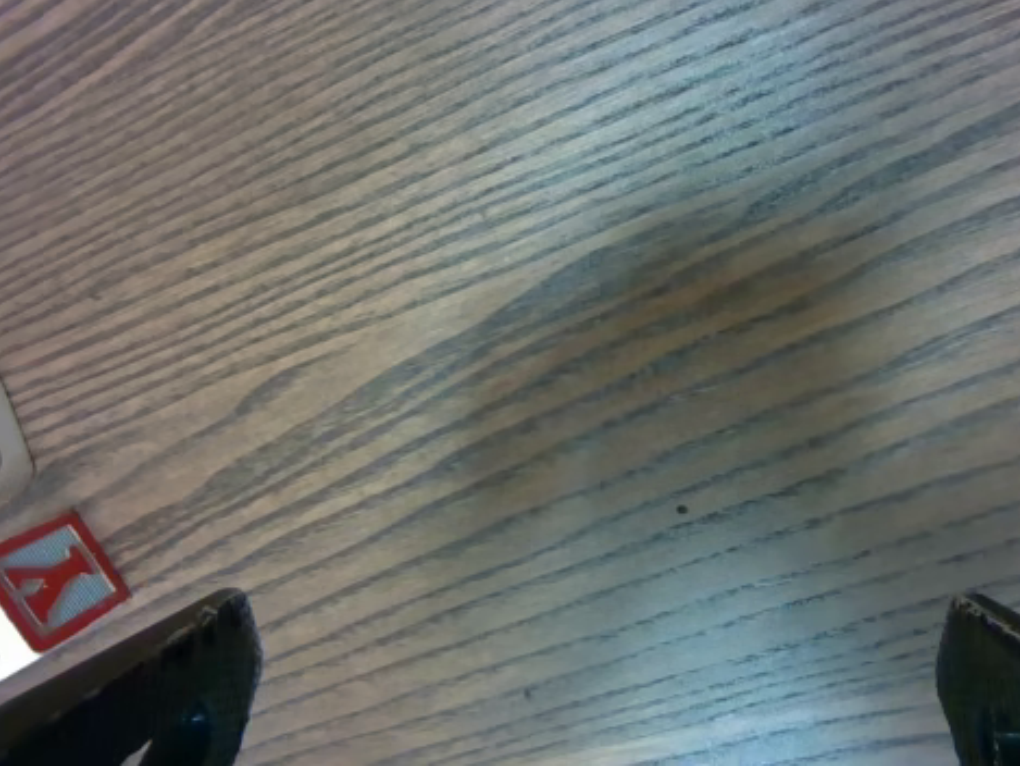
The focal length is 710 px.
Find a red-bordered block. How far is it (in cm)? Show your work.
Location: (46, 571)
Endpoints: (21, 534), (84, 628)
Size in the image = √((84 - 21)² + (628 - 534)²) = 113 px
True size ≈ 2.9 cm
Distance from the camera = focal length · true size / size in the image = 710 · 2.9 / 113 = 18.2 cm
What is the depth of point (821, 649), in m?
0.167
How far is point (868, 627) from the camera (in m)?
0.164
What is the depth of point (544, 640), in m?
0.179
